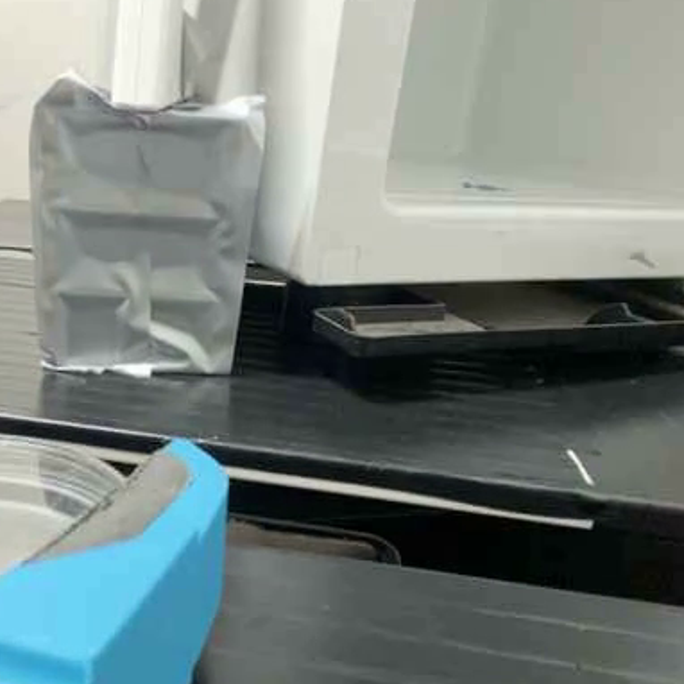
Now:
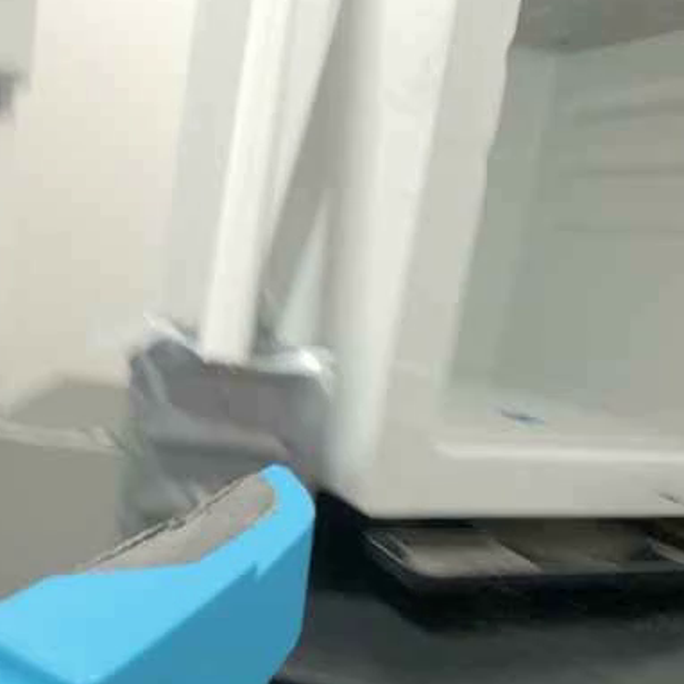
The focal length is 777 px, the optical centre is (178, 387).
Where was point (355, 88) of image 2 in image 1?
out of view
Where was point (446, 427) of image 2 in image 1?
[400, 193]
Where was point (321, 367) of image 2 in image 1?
[250, 111]
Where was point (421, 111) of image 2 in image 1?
out of view
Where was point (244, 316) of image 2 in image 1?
[159, 53]
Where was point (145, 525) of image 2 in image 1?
[68, 310]
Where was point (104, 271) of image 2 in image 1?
hidden
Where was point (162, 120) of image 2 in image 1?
out of view
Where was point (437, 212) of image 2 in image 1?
out of view
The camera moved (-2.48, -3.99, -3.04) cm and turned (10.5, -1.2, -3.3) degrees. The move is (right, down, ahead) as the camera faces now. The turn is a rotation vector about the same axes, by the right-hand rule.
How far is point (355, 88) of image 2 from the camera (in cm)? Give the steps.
Same point in image 1: out of view, so can't triangulate
Depth ≈ 39.4 cm
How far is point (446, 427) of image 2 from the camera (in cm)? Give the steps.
Same point in image 1: (400, 193)
Lens distortion: small
Without the rotation = (400, 193) rotated by (-10.5, 1.2, 3.3) degrees = (418, 352)
Disparity in y = 352 − 427 = -75 px
Pixels from centre = 352 − 387 = -35 px
Depth = (focal length × move down − pixels from centre × move ahead) / disparity = (777 × (-3.99) − (-35) × (-3.04)) / (-75) = (-3100.23 − 106.4) / (-75) = -3206.63 / (-75) = 42.8 cm
